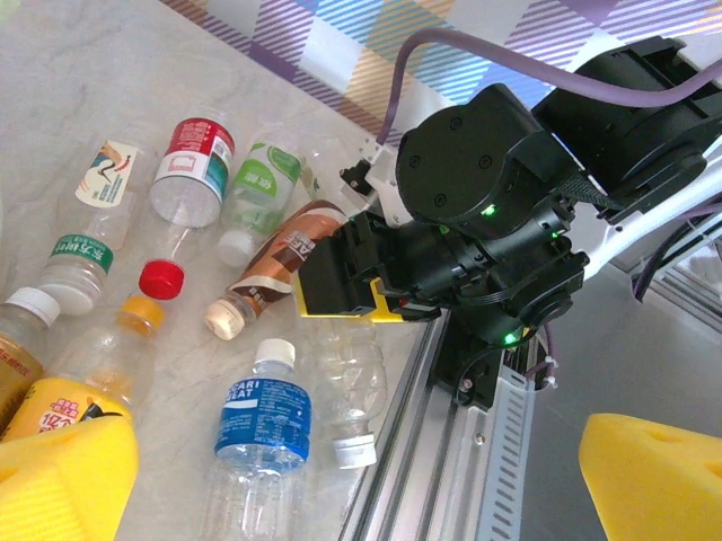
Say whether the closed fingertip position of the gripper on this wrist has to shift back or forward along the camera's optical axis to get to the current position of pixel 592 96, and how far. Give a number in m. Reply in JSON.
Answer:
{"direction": "forward", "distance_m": 0.111}

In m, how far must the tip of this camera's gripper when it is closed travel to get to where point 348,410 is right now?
0.280

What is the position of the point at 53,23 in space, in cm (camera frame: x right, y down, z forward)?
(-36.5, -30.2, 53.2)

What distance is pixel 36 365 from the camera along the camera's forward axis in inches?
10.64

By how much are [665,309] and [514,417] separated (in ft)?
1.371

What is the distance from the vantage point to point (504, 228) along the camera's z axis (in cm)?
22.8

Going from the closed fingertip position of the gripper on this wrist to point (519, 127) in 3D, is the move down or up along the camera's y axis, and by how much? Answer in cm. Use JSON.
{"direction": "up", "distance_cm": 9.9}

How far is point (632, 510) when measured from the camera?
0.077m

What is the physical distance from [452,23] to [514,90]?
0.128m

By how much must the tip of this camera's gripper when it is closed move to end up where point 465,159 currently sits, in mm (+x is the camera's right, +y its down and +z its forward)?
(52, -89, 117)

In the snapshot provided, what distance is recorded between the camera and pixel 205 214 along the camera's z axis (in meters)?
0.412

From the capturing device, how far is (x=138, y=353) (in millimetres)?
313

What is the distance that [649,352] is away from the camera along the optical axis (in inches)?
23.91

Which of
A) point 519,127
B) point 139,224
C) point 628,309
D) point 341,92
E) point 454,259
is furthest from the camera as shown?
point 341,92

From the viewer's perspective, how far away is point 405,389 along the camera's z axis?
16.60 inches

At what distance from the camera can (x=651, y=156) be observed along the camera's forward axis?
22.5 centimetres

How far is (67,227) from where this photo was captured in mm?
335

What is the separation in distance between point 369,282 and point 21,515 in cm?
26.0

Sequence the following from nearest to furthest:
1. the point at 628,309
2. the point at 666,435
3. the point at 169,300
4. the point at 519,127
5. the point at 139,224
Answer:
the point at 666,435, the point at 519,127, the point at 169,300, the point at 139,224, the point at 628,309

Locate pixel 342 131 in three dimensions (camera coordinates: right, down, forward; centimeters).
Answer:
(-1.8, -20.4, 64.1)

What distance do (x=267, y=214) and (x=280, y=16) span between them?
434 mm

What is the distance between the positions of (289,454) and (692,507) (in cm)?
25.7

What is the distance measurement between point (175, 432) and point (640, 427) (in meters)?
0.313

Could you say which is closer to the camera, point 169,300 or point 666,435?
point 666,435

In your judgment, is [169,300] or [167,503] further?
[169,300]

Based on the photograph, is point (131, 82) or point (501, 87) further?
point (131, 82)

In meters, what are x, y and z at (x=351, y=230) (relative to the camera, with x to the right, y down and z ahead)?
(-0.002, -0.029, 0.314)
